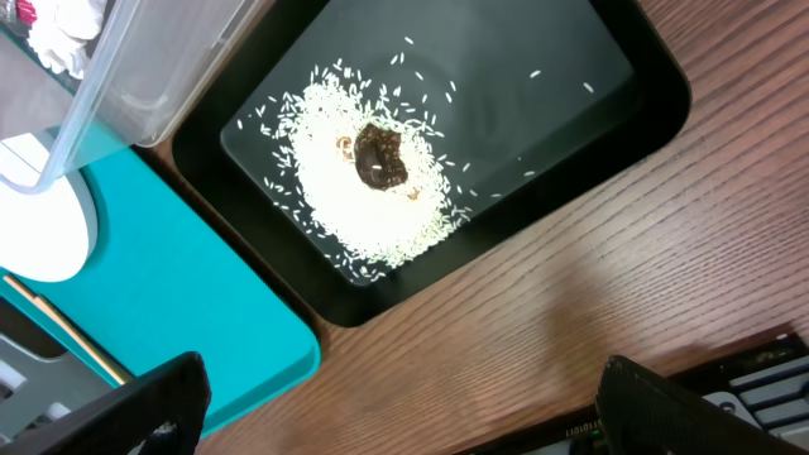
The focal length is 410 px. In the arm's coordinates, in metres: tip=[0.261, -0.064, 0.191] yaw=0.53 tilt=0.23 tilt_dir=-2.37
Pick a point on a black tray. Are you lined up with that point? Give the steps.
Black tray: at (622, 124)
Going straight down, the gripper lands at: (471, 142)
Offset right in the picture ≈ 0.086 m
Offset up in the picture ≈ 0.017 m
Picture right, in the arm's axes = (cos(yaw), sin(yaw)) = (cos(0.53), sin(0.53)) = (0.863, 0.506)
Picture up, in the arm's axes = (-sin(yaw), cos(yaw)) = (-0.506, 0.863)
Move = offset right × picture right + offset up × picture up = 0.086 × (0.863, 0.506) + 0.017 × (-0.506, 0.863) = (0.066, 0.058) m
Goal = tip + move = (0.261, -0.064) + (0.066, 0.058) = (0.327, -0.006) m
Length of the move = √(0.066² + 0.058²) = 0.088 m
Lined up (within 0.02 m)? 0.088 ≥ 0.02, so no
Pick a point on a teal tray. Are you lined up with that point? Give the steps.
Teal tray: at (167, 297)
Going straight down, the gripper lands at: (471, 142)
Offset right in the picture ≈ -0.288 m
Offset up in the picture ≈ -0.180 m
Picture right, in the arm's axes = (cos(yaw), sin(yaw)) = (cos(0.53), sin(0.53)) = (0.863, 0.506)
Picture up, in the arm's axes = (-sin(yaw), cos(yaw)) = (-0.506, 0.863)
Move = offset right × picture right + offset up × picture up = -0.288 × (0.863, 0.506) + (-0.180) × (-0.506, 0.863) = (-0.157, -0.301) m
Goal = tip + move = (0.261, -0.064) + (-0.157, -0.301) = (0.104, -0.365) m
Length of the move = √((-0.157)² + (-0.301)²) = 0.339 m
Lined up (within 0.02 m)? 0.339 ≥ 0.02, so no
